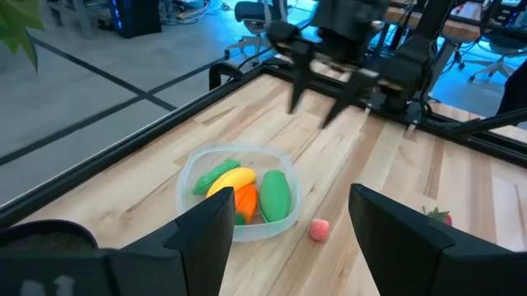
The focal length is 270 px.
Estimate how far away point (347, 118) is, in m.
0.635
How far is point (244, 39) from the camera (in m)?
3.032
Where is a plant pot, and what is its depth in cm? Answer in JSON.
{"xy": [46, 234], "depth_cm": 25.9}
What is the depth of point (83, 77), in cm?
242.6
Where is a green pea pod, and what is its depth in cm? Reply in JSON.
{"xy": [206, 181], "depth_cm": 40.2}
